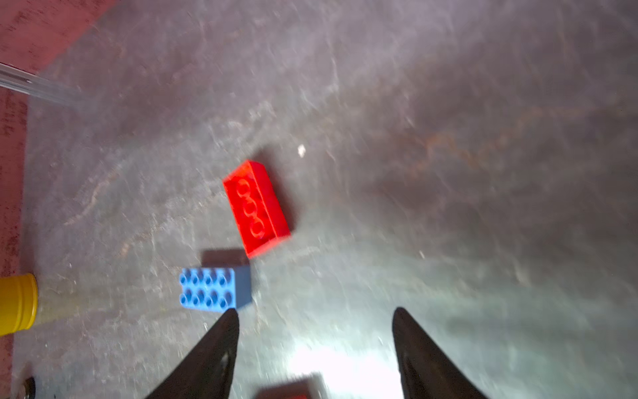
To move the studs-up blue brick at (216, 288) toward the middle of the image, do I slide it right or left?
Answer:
Right
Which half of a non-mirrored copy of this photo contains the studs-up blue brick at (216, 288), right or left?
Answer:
Left
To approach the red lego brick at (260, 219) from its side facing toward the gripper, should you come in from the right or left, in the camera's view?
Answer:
Right
